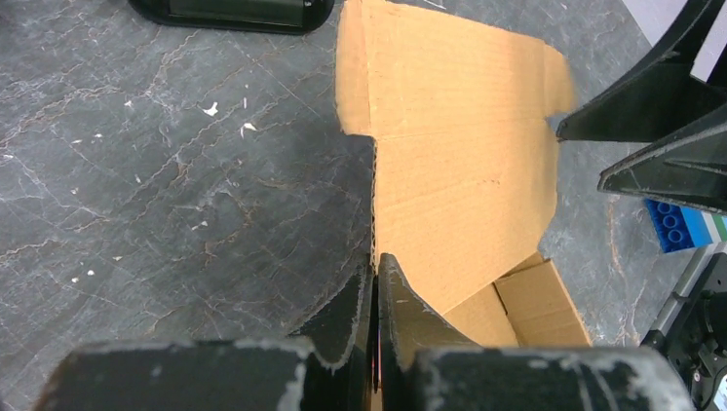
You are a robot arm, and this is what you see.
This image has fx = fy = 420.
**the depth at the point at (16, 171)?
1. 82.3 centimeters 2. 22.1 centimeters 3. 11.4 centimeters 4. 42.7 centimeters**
2

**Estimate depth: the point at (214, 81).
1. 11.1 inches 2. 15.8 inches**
1

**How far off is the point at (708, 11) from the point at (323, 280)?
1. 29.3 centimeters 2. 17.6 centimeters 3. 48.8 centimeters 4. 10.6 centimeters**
1

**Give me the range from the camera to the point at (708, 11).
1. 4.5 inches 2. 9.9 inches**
2

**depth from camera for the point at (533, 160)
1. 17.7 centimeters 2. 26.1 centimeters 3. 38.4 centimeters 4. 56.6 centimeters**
2

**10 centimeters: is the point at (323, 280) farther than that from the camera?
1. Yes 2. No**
1

